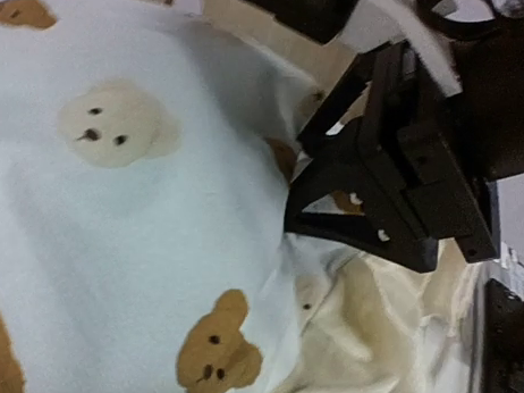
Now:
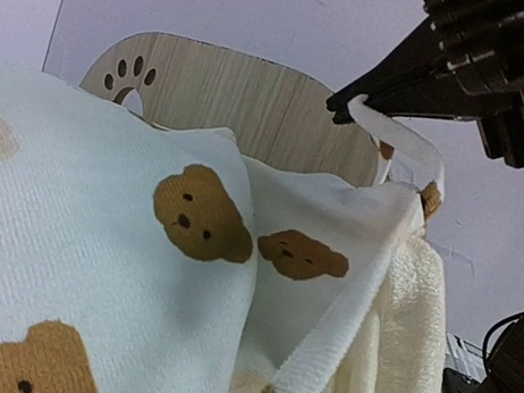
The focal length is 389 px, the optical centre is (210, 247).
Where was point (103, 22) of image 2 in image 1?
out of view
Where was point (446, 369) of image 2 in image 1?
[490, 280]
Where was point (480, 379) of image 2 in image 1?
[523, 297]
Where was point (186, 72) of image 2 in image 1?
out of view
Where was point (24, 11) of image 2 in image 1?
out of view
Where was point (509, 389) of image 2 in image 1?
out of view
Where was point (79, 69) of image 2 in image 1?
out of view
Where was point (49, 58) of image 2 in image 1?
out of view
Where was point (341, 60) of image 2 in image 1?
out of view
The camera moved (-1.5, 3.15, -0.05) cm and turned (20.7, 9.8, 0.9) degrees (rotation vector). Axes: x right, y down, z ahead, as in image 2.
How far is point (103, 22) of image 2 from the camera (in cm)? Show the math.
Same point in image 1: out of view, so can't triangulate
Estimated depth ≈ 52.6 cm
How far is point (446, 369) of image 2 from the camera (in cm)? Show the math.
Same point in image 1: (490, 280)
Lens distortion: too large to triangulate
Estimated depth ≈ 42.0 cm
